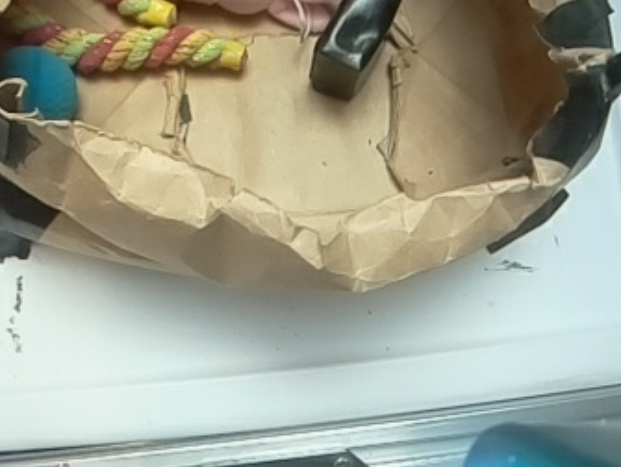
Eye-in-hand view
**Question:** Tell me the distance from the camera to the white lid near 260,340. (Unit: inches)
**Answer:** Roughly 11.4 inches from the viewpoint.

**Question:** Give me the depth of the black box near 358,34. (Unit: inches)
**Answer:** Roughly 10.4 inches.

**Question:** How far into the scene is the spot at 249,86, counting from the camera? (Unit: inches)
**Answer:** I'd say 11.6 inches.

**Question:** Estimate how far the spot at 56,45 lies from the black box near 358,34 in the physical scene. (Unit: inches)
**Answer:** About 5.4 inches, straight-line.

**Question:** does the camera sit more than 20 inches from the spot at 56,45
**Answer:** Nope.

